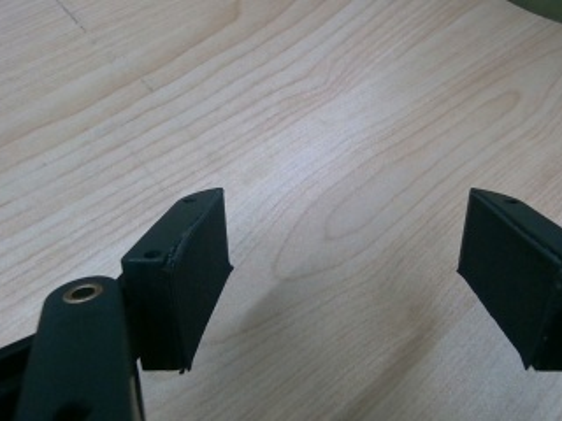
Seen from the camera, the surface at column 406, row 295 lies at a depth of 11.7 cm.
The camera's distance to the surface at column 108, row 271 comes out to 13.1 cm.
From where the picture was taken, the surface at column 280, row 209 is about 13.6 cm away.
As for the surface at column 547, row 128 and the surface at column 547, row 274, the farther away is the surface at column 547, row 128.
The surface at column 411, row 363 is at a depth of 10.7 cm.
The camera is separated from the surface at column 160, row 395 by 11.1 cm.
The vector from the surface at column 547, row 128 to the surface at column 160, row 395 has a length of 16.7 cm.
